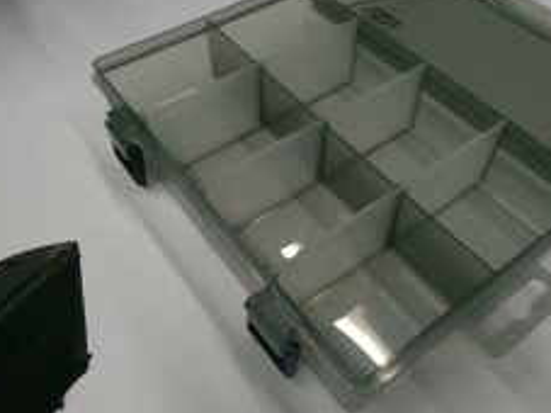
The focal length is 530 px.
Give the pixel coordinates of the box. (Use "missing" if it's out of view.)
(358, 171)
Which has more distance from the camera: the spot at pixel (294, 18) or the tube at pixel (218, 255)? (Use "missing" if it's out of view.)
missing
